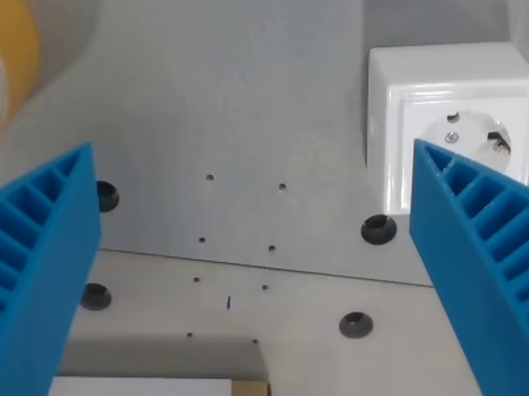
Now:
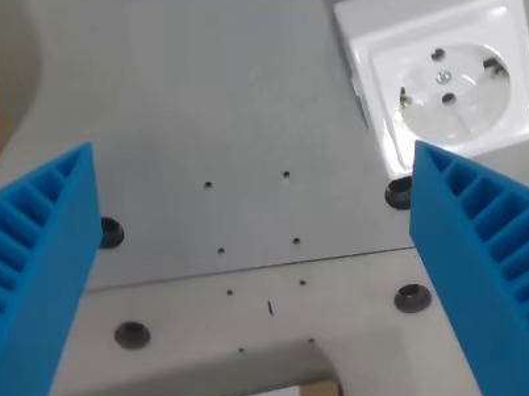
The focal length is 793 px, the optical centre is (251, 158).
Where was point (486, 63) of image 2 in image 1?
[490, 135]
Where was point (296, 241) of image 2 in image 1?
[272, 248]
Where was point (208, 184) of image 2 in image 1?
[209, 177]
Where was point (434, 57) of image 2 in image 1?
[450, 118]
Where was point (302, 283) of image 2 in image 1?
[264, 287]
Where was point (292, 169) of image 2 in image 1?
[289, 183]
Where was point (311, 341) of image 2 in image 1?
[254, 342]
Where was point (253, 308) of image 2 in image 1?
[213, 299]
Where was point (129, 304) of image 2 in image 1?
[100, 268]
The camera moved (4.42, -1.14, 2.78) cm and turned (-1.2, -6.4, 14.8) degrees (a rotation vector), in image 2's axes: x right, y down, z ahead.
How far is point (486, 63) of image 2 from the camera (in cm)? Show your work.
Same point in image 1: (490, 135)
Lens distortion: small
Corrected for the turn = (490, 135) rotated by (1.2, 6.4, -14.8) degrees = (573, 43)
Disparity in x = 573 - 486 = 87 px
Pixels from centre = 573 - 251 = 322 px
Depth = (focal length * move right - pixels from centre * move ahead) / disparity = (793 * 4.42 - 322 * 2.78) / 87 = (3505.06 - 895.16) / 87 = 2609.9 / 87 = 30.0 cm
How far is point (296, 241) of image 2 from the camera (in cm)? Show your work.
Same point in image 1: (272, 248)
Lens distortion: small
Corrected for the turn = (272, 248) rotated by (1.2, 6.4, -14.8) degrees = (381, 212)
Disparity in x = 381 - 296 = 85 px
Pixels from centre = 381 - 251 = 130 px
Depth = (focal length * move right - pixels from centre * move ahead) / disparity = (793 * 4.42 - 130 * 2.78) / 85 = (3505.06 - 361.4) / 85 = 3143.66 / 85 = 37.0 cm
